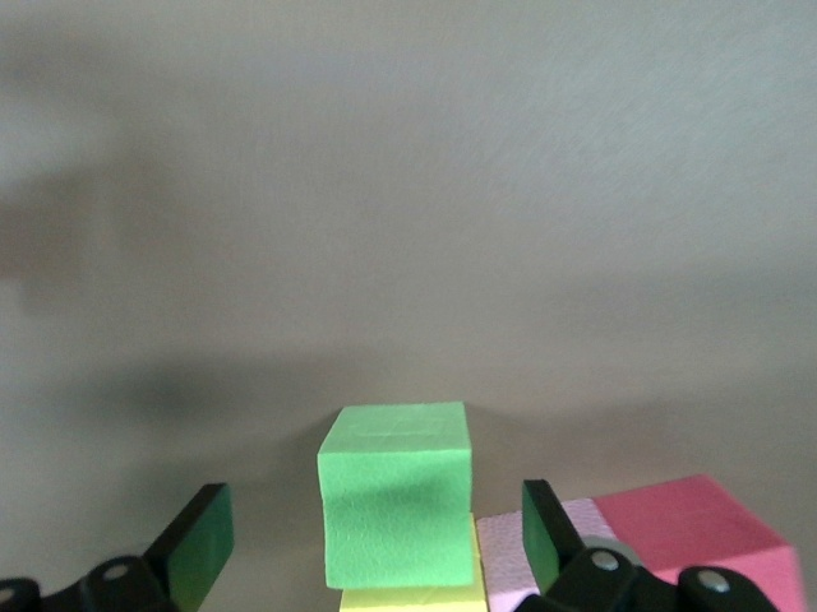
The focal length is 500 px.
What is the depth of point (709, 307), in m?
0.23
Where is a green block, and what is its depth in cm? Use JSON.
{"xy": [392, 462], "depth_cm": 18.8}
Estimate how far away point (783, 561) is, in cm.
19.2
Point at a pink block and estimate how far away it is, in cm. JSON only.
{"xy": [679, 523], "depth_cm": 22.5}
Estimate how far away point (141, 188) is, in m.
0.24
